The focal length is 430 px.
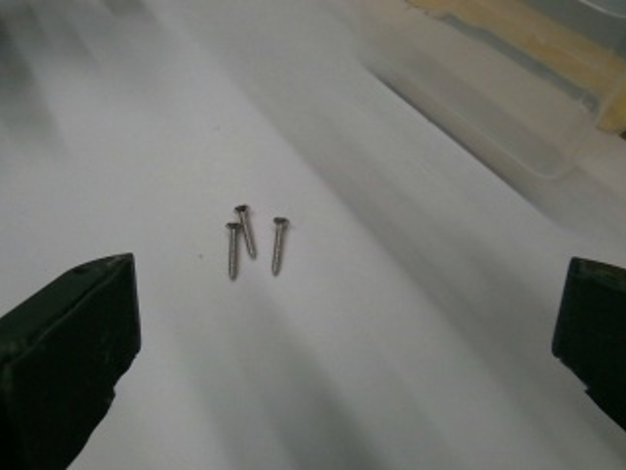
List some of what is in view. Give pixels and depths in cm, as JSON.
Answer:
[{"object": "screws", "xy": [251, 239], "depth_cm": 17.7}]

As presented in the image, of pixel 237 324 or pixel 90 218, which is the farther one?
pixel 90 218

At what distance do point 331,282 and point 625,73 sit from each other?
15.4 centimetres

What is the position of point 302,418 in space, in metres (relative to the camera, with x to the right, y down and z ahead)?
(-0.004, 0.061, 0.142)

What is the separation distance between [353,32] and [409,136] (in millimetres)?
87

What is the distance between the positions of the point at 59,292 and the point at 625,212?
0.204 metres

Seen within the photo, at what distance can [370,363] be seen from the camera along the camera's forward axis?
151 mm

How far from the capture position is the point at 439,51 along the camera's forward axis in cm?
23.6

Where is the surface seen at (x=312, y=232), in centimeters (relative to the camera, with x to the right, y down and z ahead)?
(-0.1, -0.1, 18.0)

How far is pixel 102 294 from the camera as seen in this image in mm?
73

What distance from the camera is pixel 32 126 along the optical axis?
0.726 ft

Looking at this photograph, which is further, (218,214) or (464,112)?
(464,112)

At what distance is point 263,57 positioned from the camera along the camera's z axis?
9.51 inches

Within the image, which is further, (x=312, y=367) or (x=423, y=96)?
(x=423, y=96)

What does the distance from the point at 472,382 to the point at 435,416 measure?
0.058 ft

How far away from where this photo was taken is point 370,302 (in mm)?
163

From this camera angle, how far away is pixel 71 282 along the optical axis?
0.073 meters

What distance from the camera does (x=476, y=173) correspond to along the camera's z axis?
0.631 ft
